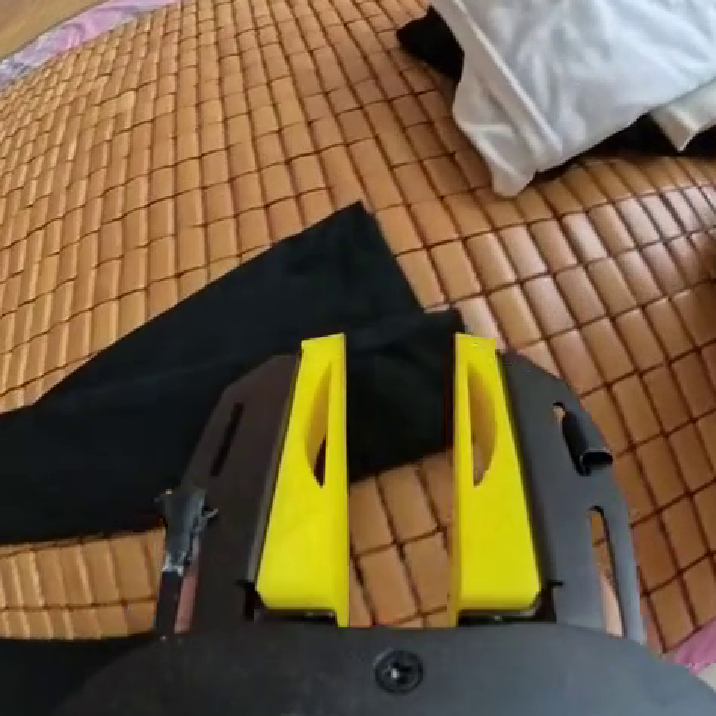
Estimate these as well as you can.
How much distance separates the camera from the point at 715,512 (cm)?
20.2 cm from the camera.
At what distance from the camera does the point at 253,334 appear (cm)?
Its depth is about 27.2 cm.
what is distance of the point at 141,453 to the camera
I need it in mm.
The point at 141,453 sits about 255 mm away.
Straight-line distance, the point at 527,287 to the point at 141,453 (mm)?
Straight line: 275 mm.
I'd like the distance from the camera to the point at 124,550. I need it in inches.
Maybe 9.5 in.
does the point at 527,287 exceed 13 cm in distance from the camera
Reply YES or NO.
YES
